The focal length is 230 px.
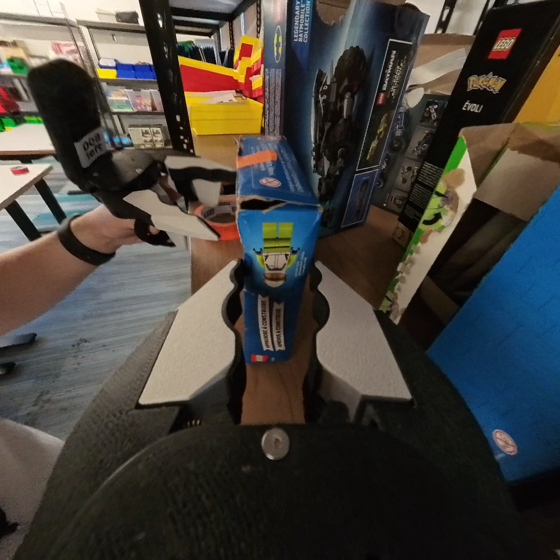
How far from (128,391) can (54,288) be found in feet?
1.200

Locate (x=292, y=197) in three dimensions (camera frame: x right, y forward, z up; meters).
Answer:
(0.006, 0.112, 0.039)

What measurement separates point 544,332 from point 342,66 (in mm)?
286

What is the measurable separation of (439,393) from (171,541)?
0.220ft

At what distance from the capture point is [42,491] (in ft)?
0.803

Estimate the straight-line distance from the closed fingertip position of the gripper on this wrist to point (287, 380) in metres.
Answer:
0.119

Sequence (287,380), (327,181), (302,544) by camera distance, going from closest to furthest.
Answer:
(302,544)
(287,380)
(327,181)

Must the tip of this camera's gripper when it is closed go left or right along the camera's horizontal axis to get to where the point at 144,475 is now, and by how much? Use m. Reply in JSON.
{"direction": "left", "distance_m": 0.025}

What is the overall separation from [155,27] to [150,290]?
1.869 m

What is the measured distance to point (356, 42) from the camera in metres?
0.236

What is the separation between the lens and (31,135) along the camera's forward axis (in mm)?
2328

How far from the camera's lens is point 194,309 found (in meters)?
0.093

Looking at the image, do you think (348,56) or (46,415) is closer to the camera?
(348,56)

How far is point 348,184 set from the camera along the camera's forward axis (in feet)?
1.145

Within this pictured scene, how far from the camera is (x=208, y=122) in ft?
2.950

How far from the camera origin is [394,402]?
6.2 centimetres

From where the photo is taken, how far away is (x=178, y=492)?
0.143 ft

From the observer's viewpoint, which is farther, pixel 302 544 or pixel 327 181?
pixel 327 181

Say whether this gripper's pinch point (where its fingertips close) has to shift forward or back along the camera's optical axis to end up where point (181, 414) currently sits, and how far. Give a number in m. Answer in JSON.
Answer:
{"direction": "back", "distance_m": 0.093}

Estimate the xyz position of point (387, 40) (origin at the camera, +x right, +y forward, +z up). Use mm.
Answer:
(115, 251, 255)

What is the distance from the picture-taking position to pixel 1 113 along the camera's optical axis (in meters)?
3.746

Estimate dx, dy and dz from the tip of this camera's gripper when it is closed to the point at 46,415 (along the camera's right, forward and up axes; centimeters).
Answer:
(-120.0, 105.8, -71.1)

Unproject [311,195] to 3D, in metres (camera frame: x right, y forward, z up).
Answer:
(0.016, 0.117, 0.042)

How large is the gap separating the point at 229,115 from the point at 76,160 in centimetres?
85.5

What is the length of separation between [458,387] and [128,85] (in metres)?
6.002

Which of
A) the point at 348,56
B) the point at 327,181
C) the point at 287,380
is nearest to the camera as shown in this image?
the point at 287,380
